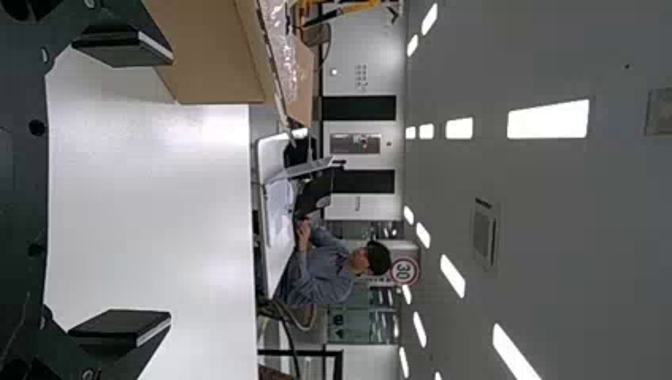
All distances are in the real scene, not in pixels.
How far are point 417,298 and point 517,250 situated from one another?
202.41 inches

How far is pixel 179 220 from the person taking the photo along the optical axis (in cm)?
44.2

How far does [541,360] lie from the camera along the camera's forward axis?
3066 mm

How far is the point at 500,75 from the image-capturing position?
3.810 metres

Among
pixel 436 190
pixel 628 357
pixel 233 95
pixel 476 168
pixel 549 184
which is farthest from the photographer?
pixel 436 190

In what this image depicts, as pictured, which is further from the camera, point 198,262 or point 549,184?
point 549,184

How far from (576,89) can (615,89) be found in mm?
402

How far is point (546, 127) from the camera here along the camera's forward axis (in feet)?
9.614

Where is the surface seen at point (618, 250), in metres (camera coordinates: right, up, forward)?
(1.807, -0.402, 2.175)

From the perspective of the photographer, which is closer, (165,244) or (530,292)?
(165,244)

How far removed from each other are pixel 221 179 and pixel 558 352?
331.5 cm

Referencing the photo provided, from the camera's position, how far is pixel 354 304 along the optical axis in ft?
34.928

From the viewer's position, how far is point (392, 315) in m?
10.556

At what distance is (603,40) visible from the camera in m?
2.273

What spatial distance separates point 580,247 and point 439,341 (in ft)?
14.864

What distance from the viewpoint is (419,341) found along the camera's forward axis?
8.128 meters

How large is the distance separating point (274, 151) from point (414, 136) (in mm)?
7431

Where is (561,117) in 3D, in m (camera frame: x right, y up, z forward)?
(1.799, 0.564, 2.719)

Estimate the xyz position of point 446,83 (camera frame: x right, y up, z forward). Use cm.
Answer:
(185.5, 179.0, 580.3)

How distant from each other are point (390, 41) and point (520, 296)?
735.6cm

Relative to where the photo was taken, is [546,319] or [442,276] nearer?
[546,319]

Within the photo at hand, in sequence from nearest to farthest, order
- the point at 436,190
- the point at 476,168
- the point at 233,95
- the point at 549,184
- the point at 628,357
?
the point at 233,95 → the point at 628,357 → the point at 549,184 → the point at 476,168 → the point at 436,190

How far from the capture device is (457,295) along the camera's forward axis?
209.35 inches
